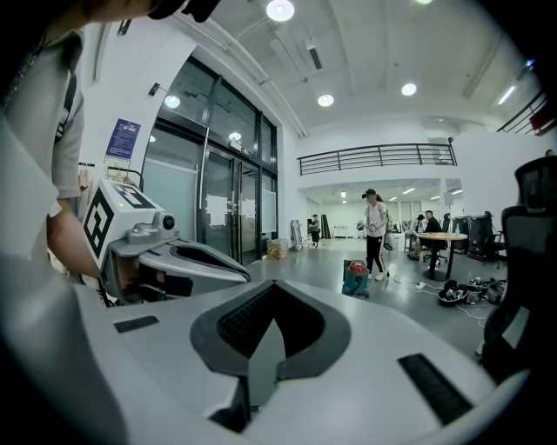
Q: Let me know the depth of point [211, 242].
A. 12.3 ft
B. 7.5 ft
A: B
Q: Could you check if point [290, 268] is closer to the camera than 16 ft?
A. Yes
B. No
A: A
Q: Estimate how far from the lens point [274, 249] is.
A. 25.3 ft
B. 11.6 ft
C. 2.4 ft
D. 5.3 ft
A: B
Q: Could you check if point [331, 153] is closer to the camera than 31 ft?
A. No
B. Yes
A: B
Q: Which one is closer to the lens, point [251, 236] or point [158, 162], in this image?
A. point [158, 162]
B. point [251, 236]
A: A
Q: What's the depth to point [289, 268]?
A. 1.8 ft
B. 9.2 ft
C. 3.1 ft
D. 5.4 ft
A: B
Q: Now find how far point [331, 153] is from point [158, 162].
A. 26.8 ft
B. 17.4 ft
A: B
